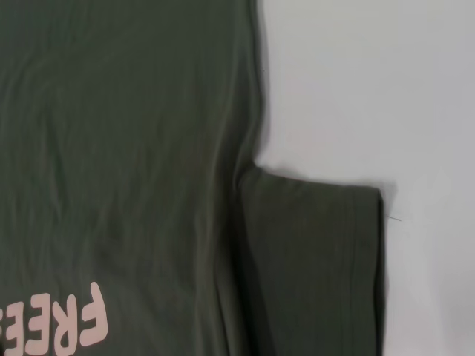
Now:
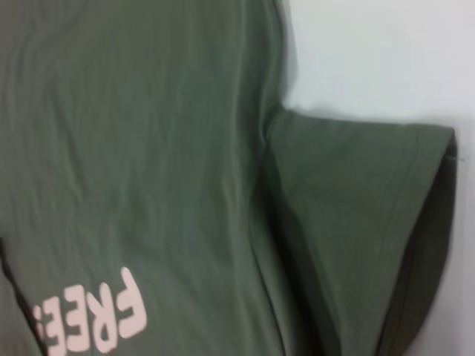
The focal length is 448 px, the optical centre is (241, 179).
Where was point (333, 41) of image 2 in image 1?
[301, 120]
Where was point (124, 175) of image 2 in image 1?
[106, 199]
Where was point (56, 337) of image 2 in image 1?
[15, 339]
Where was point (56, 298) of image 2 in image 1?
[21, 303]
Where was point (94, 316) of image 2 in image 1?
[57, 323]
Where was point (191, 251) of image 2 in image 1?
[158, 275]
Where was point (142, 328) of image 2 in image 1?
[102, 339]
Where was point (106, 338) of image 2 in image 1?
[66, 345]
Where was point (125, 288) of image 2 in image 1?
[91, 301]
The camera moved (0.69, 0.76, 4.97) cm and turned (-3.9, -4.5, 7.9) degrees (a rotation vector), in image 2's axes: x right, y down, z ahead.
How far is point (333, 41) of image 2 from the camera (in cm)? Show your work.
In image 1: (301, 120)
Lens distortion: small
With the camera's turn undone = (301, 120) rotated by (3.9, 4.5, -7.9) degrees = (327, 77)
Parallax in y = 77 − 41 = 36 px
Pixels from centre = 77 − 179 = -102 px
Depth = (focal length × move down − pixels from centre × move ahead) / parallax = (448 × 0.76 − (-102) × 4.97) / 36 = (340.48 − (-506.94)) / 36 = 847.42 / 36 = 23.5 cm
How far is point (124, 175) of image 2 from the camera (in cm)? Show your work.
In image 1: (106, 199)
Lens distortion: small
With the camera's turn undone = (106, 199) rotated by (3.9, 4.5, -7.9) degrees = (146, 184)
Parallax in x = 146 − 124 = 22 px
Pixels from centre = 146 − 241 = -95 px
Depth = (focal length × move right − pixels from centre × move ahead) / parallax = (448 × 0.69 − (-95) × 4.97) / 22 = (309.12 − (-472.15)) / 22 = 781.27 / 22 = 35.5 cm
